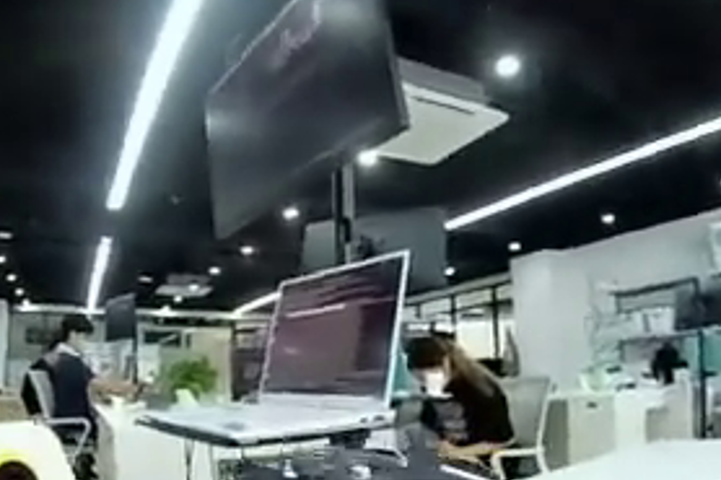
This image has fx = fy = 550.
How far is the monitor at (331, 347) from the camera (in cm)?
91.8
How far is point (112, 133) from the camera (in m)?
3.810
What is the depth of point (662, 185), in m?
4.788
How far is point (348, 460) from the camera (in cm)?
11.4
